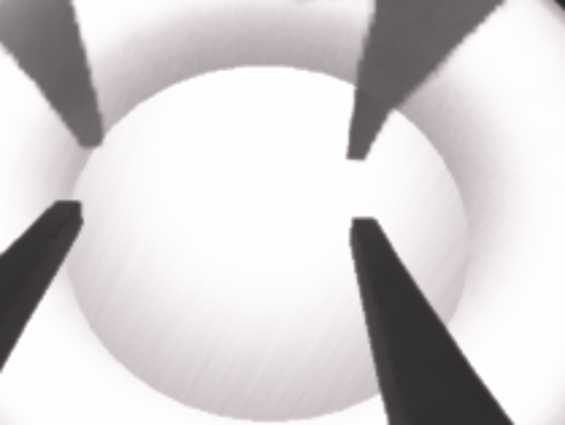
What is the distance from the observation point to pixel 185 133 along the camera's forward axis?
18.0 cm

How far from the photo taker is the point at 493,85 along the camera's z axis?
16.6 cm

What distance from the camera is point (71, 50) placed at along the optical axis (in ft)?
0.528

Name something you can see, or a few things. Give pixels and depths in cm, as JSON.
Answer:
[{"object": "plate", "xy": [241, 198], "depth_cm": 18.9}]

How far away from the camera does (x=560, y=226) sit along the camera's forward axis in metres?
0.185

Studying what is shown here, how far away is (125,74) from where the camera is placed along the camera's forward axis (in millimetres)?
168
